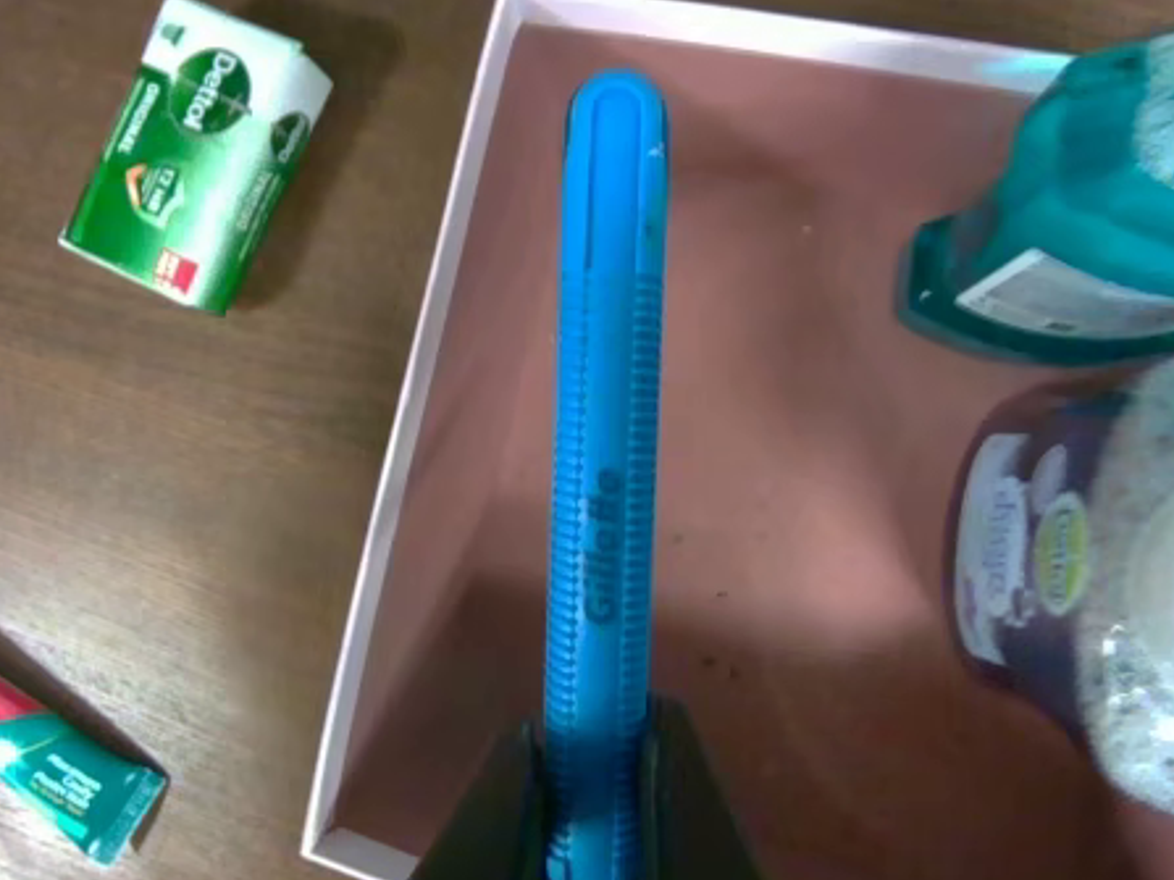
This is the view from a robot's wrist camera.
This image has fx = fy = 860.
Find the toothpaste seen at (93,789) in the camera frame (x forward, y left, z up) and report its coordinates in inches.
(11.1, 6.0, -4.5)
